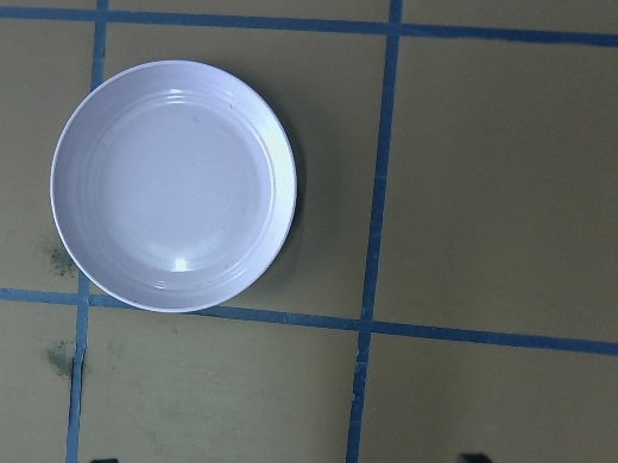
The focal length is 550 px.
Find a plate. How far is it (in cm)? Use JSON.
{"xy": [172, 178], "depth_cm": 45.5}
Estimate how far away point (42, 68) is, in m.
0.464
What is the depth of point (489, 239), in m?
0.435
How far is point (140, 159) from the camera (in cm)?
45.6
